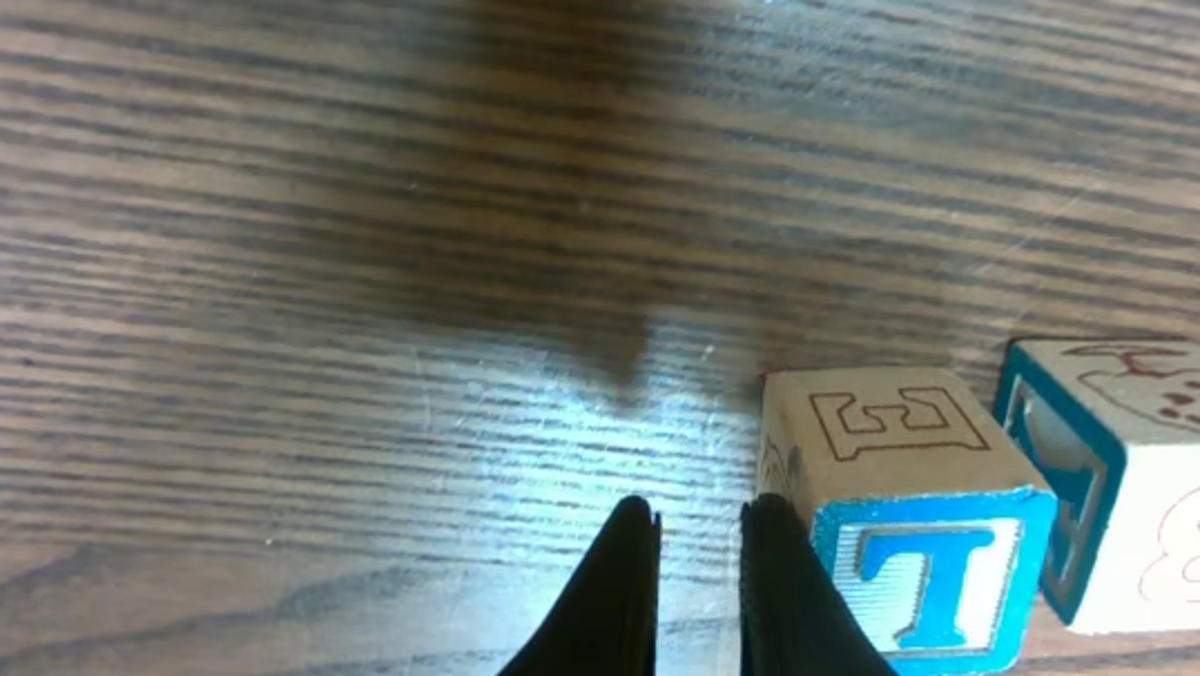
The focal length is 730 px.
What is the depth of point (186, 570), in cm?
11.5
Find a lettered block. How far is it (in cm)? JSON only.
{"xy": [1165, 447], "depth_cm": 8.4}
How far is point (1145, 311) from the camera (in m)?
0.110
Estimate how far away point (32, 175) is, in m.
0.091
